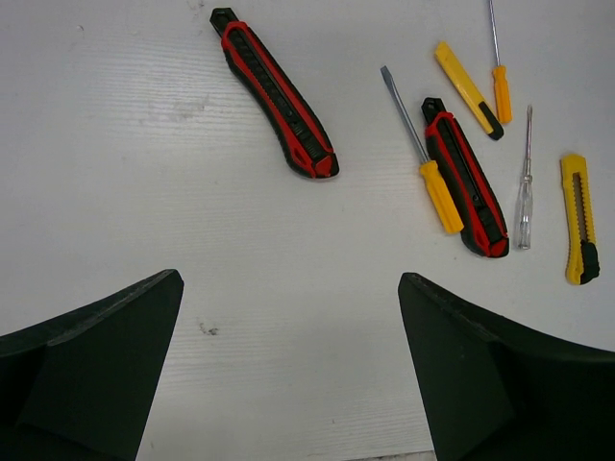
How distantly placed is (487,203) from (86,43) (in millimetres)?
361

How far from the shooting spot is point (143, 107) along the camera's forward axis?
303 millimetres

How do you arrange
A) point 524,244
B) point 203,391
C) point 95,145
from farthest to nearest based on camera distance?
point 524,244, point 203,391, point 95,145

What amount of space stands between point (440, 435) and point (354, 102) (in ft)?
0.918

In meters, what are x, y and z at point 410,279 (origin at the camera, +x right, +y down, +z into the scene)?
(0.039, 0.016, 0.137)

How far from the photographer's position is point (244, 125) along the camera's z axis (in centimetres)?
31.5

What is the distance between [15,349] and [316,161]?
0.858 feet

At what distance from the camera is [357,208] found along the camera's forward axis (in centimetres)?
33.5

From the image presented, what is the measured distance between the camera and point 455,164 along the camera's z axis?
32.8cm

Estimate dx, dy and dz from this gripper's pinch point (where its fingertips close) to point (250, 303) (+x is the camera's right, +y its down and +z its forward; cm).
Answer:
(-4.1, 4.2, 18.1)

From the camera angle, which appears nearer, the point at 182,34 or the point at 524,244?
the point at 182,34

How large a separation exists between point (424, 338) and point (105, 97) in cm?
30.3

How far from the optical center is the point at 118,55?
297 millimetres

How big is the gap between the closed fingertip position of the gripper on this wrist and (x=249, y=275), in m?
0.184

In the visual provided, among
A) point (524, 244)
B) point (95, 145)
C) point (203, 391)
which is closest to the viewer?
point (95, 145)

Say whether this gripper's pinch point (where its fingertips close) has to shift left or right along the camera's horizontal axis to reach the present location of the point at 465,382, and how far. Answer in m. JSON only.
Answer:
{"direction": "right", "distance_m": 0.045}

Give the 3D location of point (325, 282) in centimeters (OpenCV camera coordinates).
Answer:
(1.9, 4.2, 33.7)

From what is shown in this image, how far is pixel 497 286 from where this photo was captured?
0.361 metres

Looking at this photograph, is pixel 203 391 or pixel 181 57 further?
pixel 203 391

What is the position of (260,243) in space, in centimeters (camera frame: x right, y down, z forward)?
(-3.7, 0.6, 32.6)

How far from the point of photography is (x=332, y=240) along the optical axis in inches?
13.17

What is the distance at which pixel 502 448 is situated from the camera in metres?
0.077

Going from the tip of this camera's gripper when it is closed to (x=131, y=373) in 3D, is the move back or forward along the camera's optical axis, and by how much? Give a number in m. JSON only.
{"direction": "back", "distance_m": 0.042}

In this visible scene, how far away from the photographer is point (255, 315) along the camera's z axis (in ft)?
1.089

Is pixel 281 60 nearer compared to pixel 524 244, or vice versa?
pixel 281 60

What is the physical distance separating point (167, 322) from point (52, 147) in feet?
0.799
